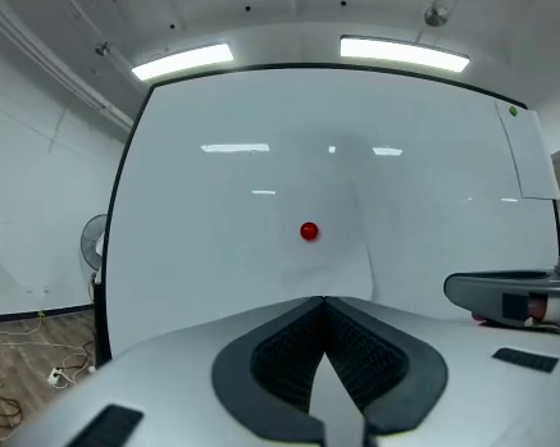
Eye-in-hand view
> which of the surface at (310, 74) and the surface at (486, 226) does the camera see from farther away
surface at (310, 74)
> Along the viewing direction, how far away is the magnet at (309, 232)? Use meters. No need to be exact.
0.32
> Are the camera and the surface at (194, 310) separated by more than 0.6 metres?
No
